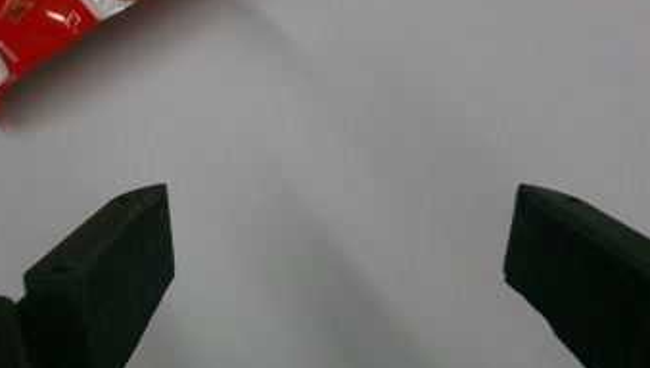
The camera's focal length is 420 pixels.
1. Is it the case that the point at 532,246 is closer to the camera than the point at 217,288?
Yep.
2. How far off is the point at 372,112 from whoever took this picture?
201 mm.
3. Verify: the point at 566,52 has smaller depth from the camera than the point at 415,217.
Nope.
4. Give the 3D distance separating the point at 415,217 and the point at 217,288.
87 mm.
5. Estimate the distance from the camera to the point at 562,58.
237 mm.
6. How far is the point at 472,69 from me, looking through this camera?
223 mm.
